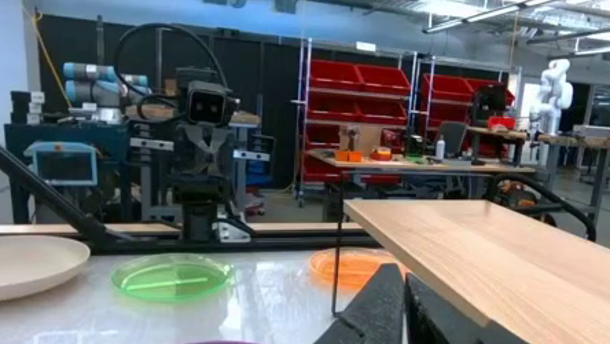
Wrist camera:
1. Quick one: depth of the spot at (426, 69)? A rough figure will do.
~428 cm
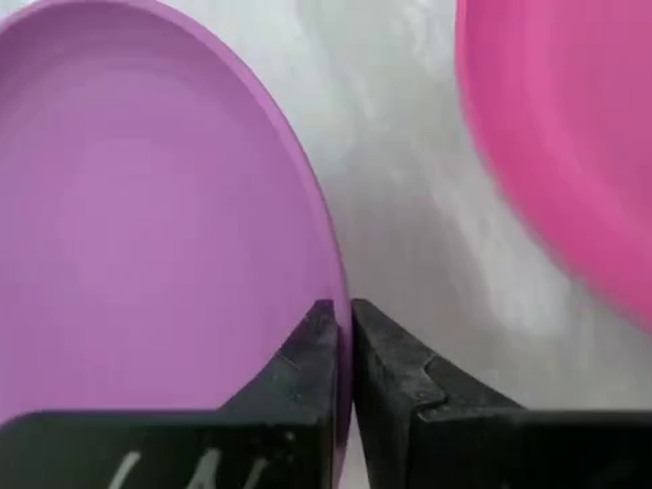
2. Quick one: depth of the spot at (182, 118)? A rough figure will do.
~13 cm
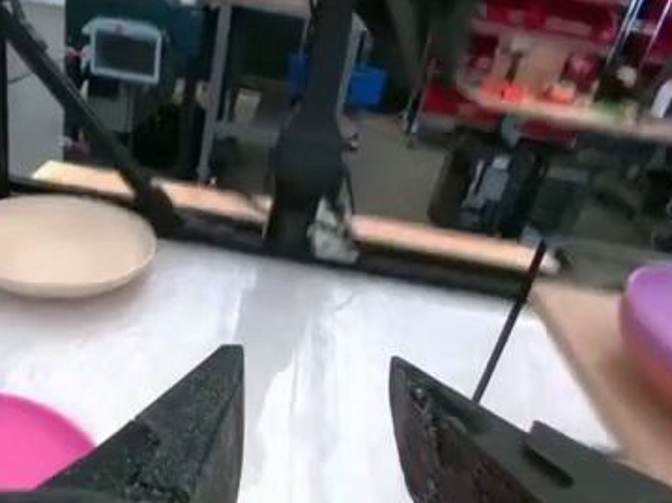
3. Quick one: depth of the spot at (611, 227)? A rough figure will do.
~338 cm
